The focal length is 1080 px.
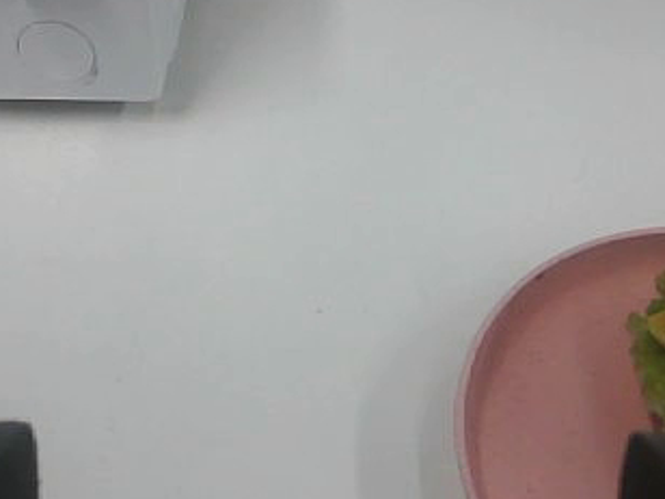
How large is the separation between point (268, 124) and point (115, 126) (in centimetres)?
7.2

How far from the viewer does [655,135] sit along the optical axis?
1.644ft

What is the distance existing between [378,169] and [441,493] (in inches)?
6.39

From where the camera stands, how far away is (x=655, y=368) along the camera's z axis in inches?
15.14

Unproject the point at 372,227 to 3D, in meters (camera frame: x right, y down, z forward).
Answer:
(0.017, -0.009, 0.463)

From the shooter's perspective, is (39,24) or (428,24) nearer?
(39,24)

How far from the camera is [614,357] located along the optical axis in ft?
1.36

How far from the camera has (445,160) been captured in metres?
0.49

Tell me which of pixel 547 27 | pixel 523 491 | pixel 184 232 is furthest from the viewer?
pixel 547 27

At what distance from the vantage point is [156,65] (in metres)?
0.48

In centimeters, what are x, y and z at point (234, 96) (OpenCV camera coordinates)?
(-4.8, -7.4, 52.1)

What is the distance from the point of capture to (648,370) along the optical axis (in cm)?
38.7

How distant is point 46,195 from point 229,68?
4.60 inches

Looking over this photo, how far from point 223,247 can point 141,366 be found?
6.7 cm

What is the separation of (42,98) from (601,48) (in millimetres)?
275

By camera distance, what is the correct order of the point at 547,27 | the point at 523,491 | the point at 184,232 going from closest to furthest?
the point at 523,491
the point at 184,232
the point at 547,27

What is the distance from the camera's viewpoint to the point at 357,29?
0.56 m

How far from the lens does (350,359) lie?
1.372 ft

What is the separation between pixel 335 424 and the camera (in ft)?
1.31

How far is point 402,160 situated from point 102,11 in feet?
0.48

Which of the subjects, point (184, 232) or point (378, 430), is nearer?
point (378, 430)

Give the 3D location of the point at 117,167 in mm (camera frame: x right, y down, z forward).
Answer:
(-97, -37, 489)

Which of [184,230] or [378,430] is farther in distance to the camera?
[184,230]
